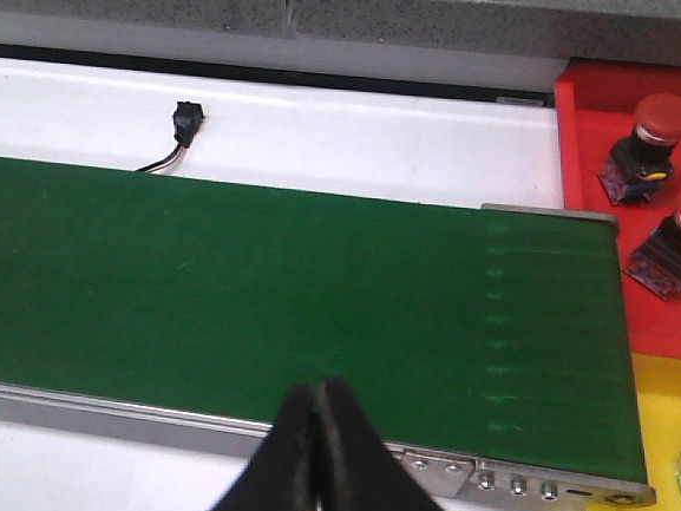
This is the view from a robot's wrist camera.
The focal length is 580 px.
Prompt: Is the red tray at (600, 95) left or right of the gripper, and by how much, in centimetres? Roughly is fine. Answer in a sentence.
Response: The left-right offset of the red tray at (600, 95) with respect to the end effector is 22 cm right.

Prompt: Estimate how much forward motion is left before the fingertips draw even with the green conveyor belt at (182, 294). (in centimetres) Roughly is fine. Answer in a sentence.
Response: The gripper's remaining advance to be level with the green conveyor belt at (182, 294) is 20 cm.

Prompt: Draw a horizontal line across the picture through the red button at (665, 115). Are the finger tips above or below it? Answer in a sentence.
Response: The finger tips appear below the red button at (665, 115) in the picture.

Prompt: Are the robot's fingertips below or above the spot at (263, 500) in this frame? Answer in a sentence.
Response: In the frame, the robot's fingertips are above the spot at (263, 500).

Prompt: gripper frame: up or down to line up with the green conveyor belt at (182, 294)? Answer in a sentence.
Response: To aim directly at the green conveyor belt at (182, 294), the end effector must shift, in its own frame, down.

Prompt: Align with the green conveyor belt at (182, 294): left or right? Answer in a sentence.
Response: For alignment with the green conveyor belt at (182, 294), the direction of travel is left.

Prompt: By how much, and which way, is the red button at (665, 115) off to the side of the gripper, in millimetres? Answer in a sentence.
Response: To line the gripper up with the red button at (665, 115), it needs to move 217 mm right.

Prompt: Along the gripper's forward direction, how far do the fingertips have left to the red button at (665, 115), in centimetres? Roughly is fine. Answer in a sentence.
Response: Looking down the gripper's axis, the fingertips are behind the red button at (665, 115) by 28 cm.

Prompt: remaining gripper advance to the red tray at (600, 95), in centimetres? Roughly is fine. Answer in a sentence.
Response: The approach-axis offset between the TCP and the red tray at (600, 95) is 39 cm.

